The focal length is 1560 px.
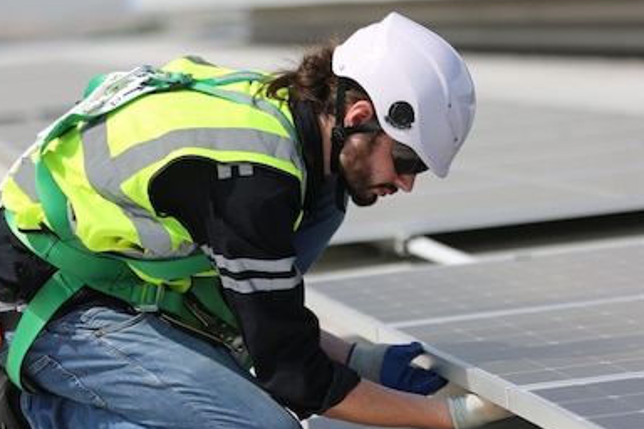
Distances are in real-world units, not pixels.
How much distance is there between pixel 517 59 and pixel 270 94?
19.9 metres

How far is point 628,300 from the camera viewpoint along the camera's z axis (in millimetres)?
5486

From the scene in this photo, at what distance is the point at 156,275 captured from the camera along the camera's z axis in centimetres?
469

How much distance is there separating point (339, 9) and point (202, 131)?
95.0 feet

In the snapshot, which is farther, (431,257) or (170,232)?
(431,257)

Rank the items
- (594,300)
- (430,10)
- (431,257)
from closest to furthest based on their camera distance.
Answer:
(594,300), (431,257), (430,10)

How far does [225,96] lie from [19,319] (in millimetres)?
996

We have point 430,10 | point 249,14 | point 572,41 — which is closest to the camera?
point 572,41

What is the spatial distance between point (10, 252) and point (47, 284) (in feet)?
0.49

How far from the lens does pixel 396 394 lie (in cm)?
462

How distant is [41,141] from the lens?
4.72 m

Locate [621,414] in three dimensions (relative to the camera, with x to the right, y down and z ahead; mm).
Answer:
(770, 516, 3998)

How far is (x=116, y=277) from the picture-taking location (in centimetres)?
483

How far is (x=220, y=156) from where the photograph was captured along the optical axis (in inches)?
169

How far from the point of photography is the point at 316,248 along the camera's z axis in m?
4.95

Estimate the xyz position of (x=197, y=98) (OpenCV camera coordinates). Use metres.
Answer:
(-0.36, -0.34, 4.54)

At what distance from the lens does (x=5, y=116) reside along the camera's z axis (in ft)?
53.7

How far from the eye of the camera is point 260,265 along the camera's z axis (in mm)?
4237

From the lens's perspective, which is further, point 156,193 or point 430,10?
point 430,10

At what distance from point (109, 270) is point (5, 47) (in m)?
40.0

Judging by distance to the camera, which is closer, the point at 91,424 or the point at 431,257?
the point at 91,424

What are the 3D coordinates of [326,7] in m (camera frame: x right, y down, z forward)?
(0.09, -4.45, 33.60)

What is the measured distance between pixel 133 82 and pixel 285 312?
0.89 metres
